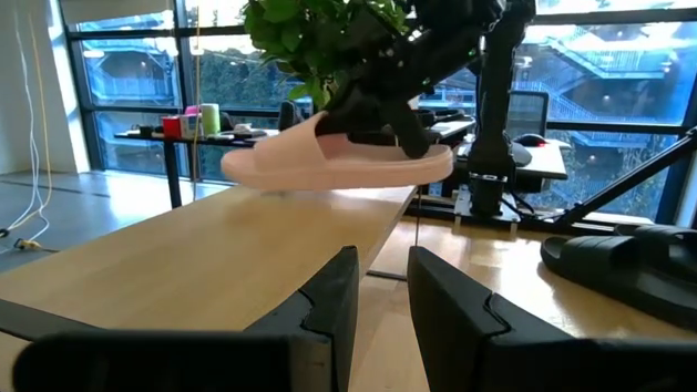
**Find the real distance, not the image one, between the point at x=494, y=171 and the point at x=218, y=41. No need to be exact. Write numbers in words.**
three hundred fifty-six centimetres

**Find out if the point at x=494, y=171 is farther than 30 centimetres from the camera**
yes

**Depth-wise, how much farther is the point at x=218, y=41 than the point at x=644, y=32? No need to be exact. Write numbers in words.**
one hundred four centimetres

**Give me the range from the camera to the point at x=643, y=244. No need to be exact. Write numbers in words.**
fifty centimetres

